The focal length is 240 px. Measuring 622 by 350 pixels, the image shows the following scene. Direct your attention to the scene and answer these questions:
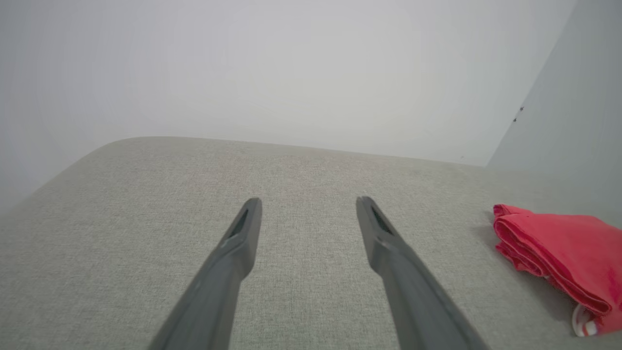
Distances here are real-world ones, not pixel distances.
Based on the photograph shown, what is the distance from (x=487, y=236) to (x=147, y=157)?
0.519 meters

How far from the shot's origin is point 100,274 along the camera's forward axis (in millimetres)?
203

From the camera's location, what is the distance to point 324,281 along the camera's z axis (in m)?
0.222

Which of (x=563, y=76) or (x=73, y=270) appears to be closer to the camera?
(x=73, y=270)

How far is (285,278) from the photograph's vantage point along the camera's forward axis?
219mm

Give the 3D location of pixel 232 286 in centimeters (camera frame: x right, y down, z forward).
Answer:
(-2.3, 3.5, 6.9)

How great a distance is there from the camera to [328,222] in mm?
285

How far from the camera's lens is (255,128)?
643mm

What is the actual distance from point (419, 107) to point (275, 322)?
25.38 inches

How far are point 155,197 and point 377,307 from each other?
0.937 feet

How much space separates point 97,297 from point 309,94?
0.547 metres

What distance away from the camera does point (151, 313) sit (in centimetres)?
18.2

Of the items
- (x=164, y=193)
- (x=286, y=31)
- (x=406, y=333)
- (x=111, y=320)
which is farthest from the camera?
(x=286, y=31)

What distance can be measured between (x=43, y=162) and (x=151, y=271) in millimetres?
745

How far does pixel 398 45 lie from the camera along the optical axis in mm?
574

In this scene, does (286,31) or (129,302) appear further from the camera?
(286,31)

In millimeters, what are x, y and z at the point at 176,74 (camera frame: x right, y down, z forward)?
(-321, -222, 560)

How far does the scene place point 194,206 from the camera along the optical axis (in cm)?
28.9

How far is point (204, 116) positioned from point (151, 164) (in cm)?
27.8

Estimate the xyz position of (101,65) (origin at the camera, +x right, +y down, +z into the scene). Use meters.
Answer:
(-0.487, -0.237, 0.533)

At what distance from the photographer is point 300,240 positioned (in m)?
0.258

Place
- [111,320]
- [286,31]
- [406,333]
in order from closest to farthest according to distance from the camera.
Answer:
1. [406,333]
2. [111,320]
3. [286,31]
